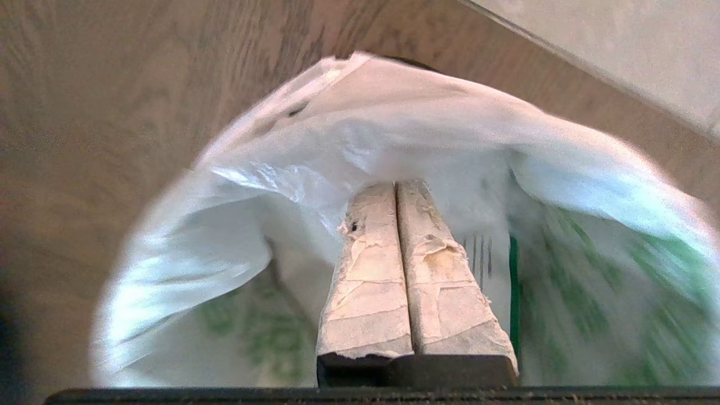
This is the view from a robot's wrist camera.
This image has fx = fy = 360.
Depth to pixel (100, 260), please. Measure in centimetres. 46.6 centimetres
Report the depth value at pixel (138, 120). Measure in centimetres. 39.7 centimetres
Please report the distance between the lens and pixel (215, 61). Measure in centimetres. 37.9 centimetres
Find the distance between pixel (97, 170) and the camera. Measure in centimetres. 41.7 centimetres
Could you estimate how far pixel (476, 48) is from the camera? Measure in centimetres. 38.5 centimetres
Need depth of pixel (42, 136) from the camera. Measure in centimetres. 40.3 centimetres
